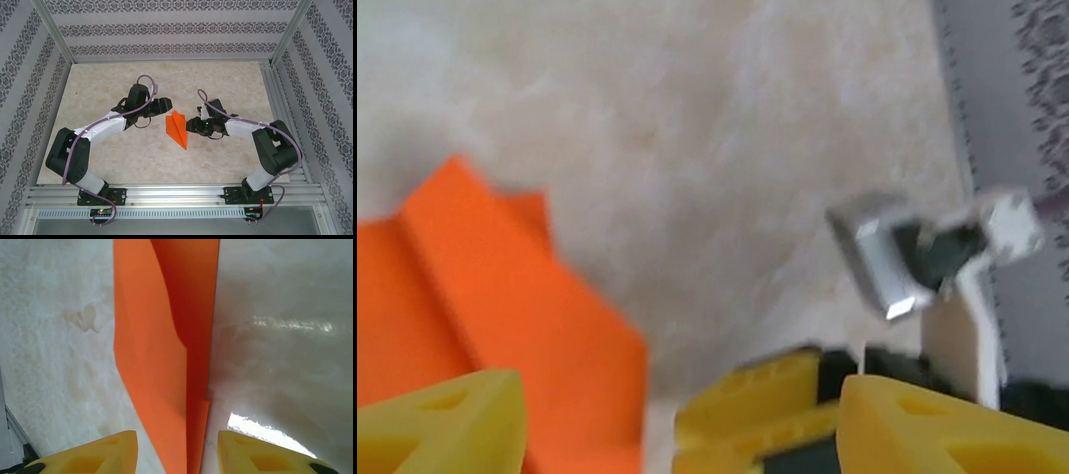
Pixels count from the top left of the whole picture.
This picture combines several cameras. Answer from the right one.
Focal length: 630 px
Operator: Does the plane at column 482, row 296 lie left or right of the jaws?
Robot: Left.
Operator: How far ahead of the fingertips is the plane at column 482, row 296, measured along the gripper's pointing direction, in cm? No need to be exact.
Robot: Approximately 9 centimetres.
